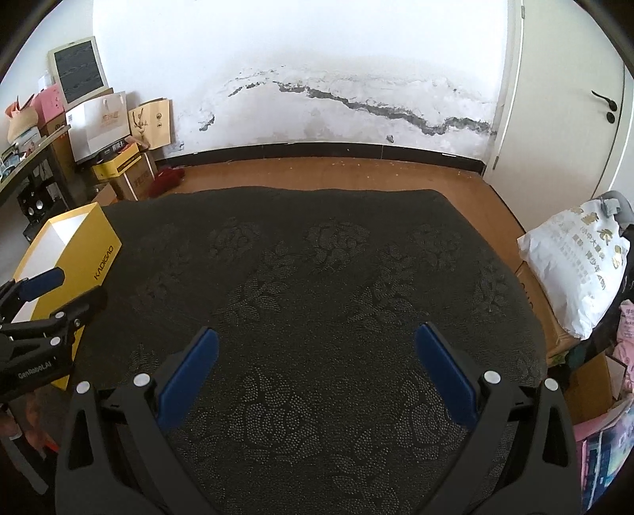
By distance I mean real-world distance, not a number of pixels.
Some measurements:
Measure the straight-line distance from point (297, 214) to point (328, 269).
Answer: About 12.7 centimeters
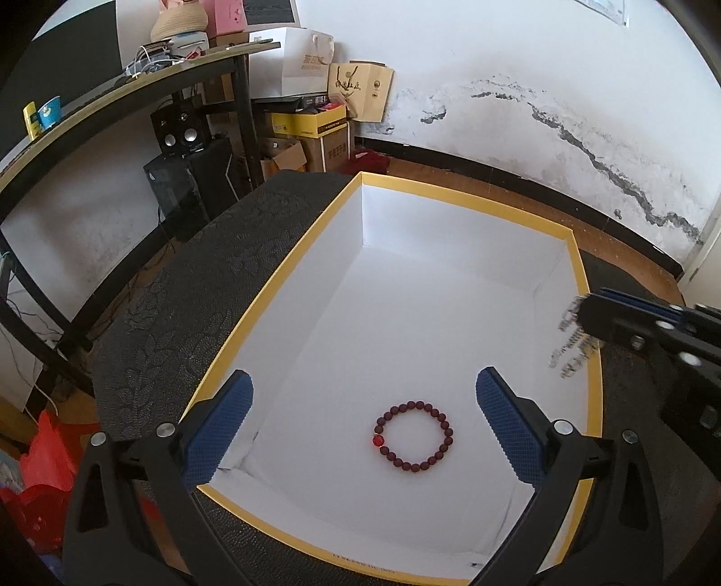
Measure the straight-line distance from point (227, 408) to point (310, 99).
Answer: About 123.0 centimeters
